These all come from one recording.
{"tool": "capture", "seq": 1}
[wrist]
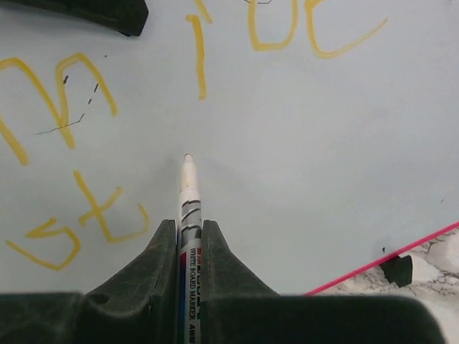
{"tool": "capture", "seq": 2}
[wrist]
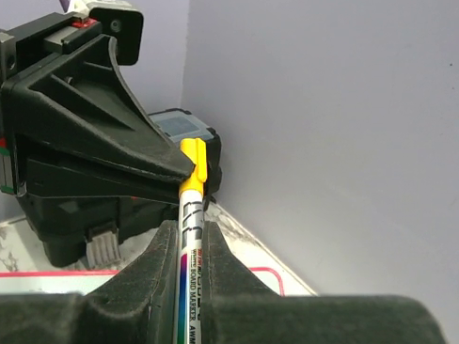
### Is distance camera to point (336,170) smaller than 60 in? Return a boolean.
True

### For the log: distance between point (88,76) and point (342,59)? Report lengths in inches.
20

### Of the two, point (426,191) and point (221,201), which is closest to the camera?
point (426,191)

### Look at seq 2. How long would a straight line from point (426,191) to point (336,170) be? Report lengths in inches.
6

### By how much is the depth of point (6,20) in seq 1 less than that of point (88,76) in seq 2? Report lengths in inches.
2

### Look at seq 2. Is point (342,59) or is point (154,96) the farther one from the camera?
point (154,96)

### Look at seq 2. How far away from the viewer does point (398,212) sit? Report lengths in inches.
24

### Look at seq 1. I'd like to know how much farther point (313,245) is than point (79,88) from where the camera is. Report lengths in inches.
5

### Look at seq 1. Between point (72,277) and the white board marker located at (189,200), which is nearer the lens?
white board marker located at (189,200)

